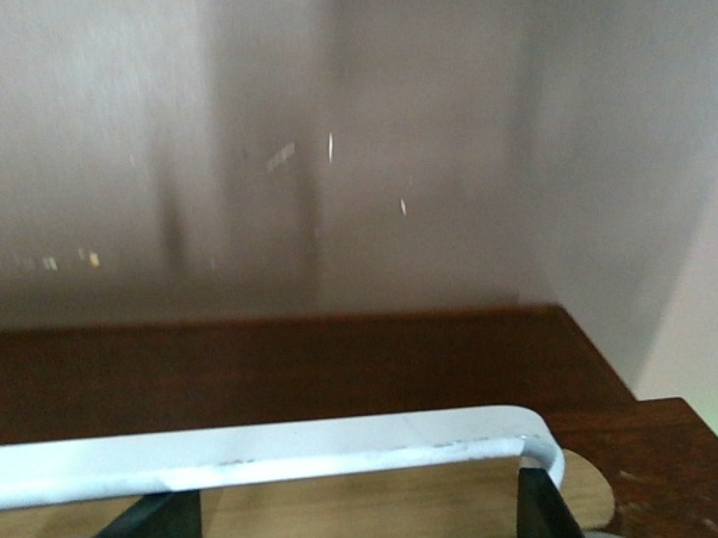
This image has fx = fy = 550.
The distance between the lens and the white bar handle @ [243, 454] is 13.3 centimeters.
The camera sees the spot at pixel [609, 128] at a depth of 26.5 centimeters.
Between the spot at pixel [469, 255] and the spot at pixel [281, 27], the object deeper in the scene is the spot at pixel [469, 255].
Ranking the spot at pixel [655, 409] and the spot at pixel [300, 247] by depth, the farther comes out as the spot at pixel [300, 247].
